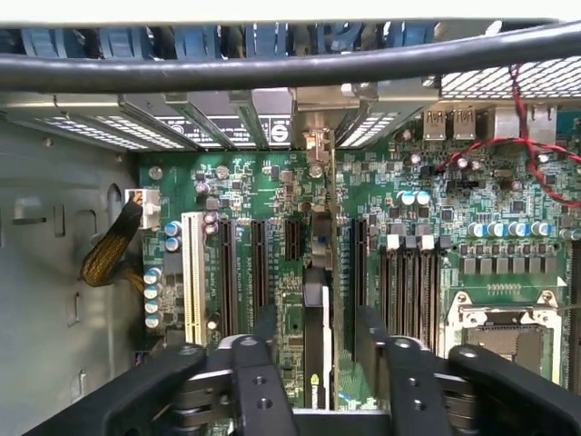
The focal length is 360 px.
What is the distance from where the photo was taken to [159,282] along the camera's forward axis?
0.227 metres

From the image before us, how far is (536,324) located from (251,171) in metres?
0.210

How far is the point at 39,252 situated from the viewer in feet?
0.479

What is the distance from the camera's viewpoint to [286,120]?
222 mm

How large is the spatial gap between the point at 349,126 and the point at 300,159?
7.3 cm

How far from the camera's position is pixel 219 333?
0.227 m

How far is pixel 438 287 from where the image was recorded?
0.735 ft

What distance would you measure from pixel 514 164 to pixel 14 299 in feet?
0.887

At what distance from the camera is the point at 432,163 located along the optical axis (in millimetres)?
224

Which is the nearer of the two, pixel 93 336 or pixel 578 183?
pixel 93 336

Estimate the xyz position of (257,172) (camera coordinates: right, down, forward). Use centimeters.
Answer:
(-2.1, -3.2, 22.6)

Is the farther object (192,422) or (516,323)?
(516,323)

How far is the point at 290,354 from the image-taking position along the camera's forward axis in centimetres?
23.1

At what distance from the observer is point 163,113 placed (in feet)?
0.460

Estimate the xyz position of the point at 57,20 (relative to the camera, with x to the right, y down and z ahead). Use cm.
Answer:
(-4.6, -4.0, 7.1)

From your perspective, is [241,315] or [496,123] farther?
[241,315]

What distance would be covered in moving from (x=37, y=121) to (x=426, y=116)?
18.9 centimetres

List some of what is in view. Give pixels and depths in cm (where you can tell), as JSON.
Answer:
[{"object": "braided cable", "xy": [109, 254]}, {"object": "gpu", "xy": [317, 246]}, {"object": "green motherboard", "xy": [246, 182], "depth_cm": 22.6}]
